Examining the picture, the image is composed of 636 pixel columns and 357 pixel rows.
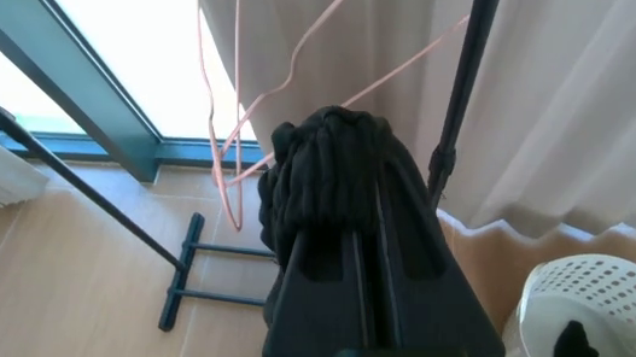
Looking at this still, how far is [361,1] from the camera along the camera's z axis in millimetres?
650

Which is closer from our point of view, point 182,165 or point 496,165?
point 496,165

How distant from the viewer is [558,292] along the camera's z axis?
1138mm

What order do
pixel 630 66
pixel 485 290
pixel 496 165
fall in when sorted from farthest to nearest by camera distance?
pixel 485 290 > pixel 496 165 > pixel 630 66

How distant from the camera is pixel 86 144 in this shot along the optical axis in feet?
5.445

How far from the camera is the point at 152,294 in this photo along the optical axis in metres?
1.360

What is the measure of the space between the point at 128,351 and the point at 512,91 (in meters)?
1.333

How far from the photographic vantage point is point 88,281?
1.410 metres

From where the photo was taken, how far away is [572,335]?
1.122 metres

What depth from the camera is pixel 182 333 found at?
128.2 cm

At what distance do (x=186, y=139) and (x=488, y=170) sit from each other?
3.766 ft

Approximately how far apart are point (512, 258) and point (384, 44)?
3.008 feet

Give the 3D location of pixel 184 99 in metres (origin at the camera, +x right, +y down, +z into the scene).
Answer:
(-0.468, -0.278, 1.384)

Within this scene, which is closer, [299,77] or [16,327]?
[299,77]

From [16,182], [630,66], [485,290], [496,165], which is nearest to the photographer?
[630,66]

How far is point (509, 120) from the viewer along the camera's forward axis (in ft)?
2.733

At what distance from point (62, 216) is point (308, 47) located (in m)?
1.352

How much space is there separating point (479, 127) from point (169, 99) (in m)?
1.039

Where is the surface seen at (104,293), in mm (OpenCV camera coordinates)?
(-742, 401, 1379)

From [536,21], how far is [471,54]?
376mm

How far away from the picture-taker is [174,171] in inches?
63.38

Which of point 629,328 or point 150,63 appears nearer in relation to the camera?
point 629,328

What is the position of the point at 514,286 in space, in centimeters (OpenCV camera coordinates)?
(62.9, 34.5, 123.4)
